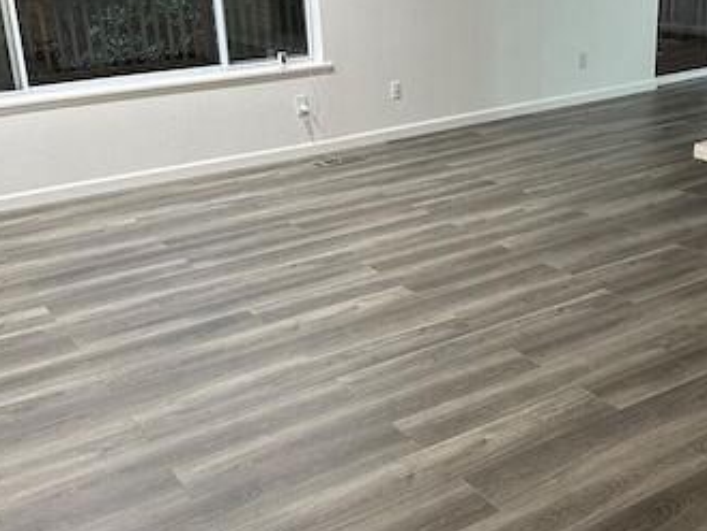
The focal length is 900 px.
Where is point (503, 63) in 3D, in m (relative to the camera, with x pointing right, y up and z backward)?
(1.13, 1.52, -6.67)

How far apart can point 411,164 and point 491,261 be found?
1771 millimetres

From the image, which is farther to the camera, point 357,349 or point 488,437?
point 357,349

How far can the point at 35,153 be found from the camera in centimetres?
529

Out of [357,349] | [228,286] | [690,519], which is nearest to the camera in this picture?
[690,519]

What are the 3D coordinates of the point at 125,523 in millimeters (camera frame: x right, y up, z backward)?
(-607, -692, -2532)

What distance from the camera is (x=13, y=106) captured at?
5.15 metres

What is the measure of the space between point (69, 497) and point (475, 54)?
15.5 feet

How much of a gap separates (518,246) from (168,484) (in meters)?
2.16

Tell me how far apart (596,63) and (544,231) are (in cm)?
324

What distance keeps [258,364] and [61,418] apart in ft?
2.23

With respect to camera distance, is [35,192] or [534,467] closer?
[534,467]

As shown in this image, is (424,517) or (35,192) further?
(35,192)

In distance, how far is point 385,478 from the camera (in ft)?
8.56

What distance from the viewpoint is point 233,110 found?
575 cm

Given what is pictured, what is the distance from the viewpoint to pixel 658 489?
2.44 m

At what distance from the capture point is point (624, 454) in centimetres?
261

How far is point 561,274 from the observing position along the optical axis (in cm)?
389

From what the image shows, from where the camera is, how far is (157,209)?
17.0 ft

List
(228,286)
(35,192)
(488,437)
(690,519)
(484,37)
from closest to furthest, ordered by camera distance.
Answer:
(690,519) < (488,437) < (228,286) < (35,192) < (484,37)

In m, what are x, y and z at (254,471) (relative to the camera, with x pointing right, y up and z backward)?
(-0.28, -0.60, -2.71)

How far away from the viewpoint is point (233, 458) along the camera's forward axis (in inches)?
110

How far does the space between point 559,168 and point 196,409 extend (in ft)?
10.3
